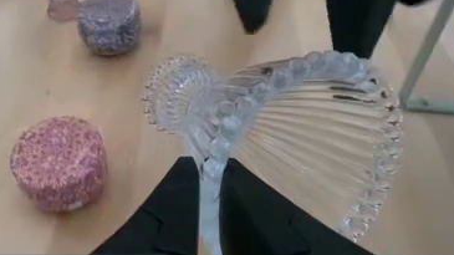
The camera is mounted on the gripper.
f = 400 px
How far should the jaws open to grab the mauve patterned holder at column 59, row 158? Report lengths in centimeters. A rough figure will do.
My estimate is 6 cm.
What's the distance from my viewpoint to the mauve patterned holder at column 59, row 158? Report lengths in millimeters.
The mauve patterned holder at column 59, row 158 sits about 266 mm away.
